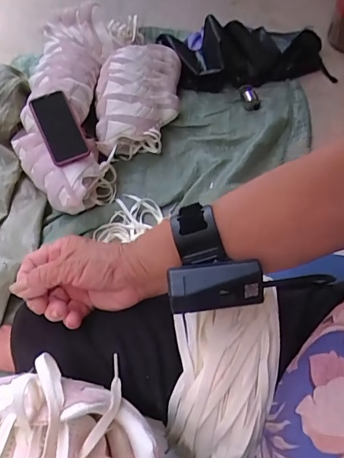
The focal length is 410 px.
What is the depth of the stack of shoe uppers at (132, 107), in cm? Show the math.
Edge pixels: (130, 44), (130, 157)
Actual size: about 29.5 cm
Size in pixels = 157 - 44 = 113 px
Depth = focal length * actual size / size in pixels = 410 * 29.5 / 113 = 107.0 cm
